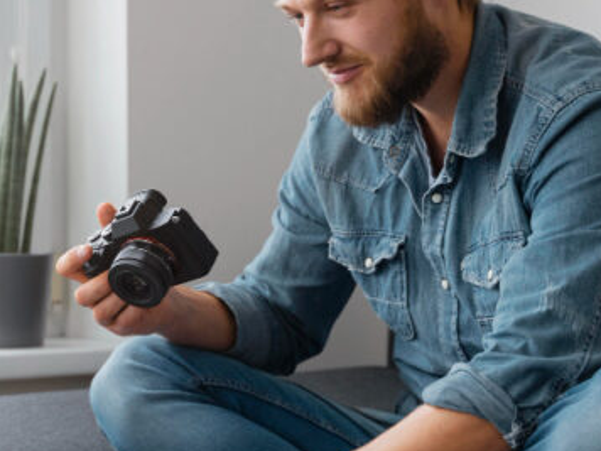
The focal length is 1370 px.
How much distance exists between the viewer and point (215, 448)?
1.61 metres

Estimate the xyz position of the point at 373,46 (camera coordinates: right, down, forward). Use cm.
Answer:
(8, -21, 161)

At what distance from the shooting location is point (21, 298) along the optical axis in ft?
7.79

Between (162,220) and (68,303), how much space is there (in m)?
1.18

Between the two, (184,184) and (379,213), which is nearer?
(379,213)

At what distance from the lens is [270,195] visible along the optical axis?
8.84 ft

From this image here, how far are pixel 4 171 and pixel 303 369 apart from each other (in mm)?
747

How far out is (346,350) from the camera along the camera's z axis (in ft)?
9.21

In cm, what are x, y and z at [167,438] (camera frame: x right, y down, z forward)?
(-16, 25, 161)

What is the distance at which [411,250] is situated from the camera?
1.75 metres

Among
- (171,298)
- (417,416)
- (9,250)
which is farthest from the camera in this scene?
(9,250)

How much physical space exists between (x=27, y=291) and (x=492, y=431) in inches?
48.0

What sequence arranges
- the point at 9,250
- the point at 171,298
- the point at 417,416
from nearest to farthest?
the point at 417,416
the point at 171,298
the point at 9,250

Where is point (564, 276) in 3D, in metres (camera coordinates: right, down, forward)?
(0.26, 0.05, 1.38)

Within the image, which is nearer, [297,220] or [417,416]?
[417,416]

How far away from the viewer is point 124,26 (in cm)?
250

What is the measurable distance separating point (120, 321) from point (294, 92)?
3.84 ft

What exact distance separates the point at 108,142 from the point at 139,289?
1.03 metres

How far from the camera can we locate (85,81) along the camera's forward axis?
2604mm

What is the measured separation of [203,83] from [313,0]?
1001 millimetres

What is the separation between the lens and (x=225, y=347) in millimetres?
1768

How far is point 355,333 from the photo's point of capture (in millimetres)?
2821

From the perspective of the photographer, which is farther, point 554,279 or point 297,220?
point 297,220
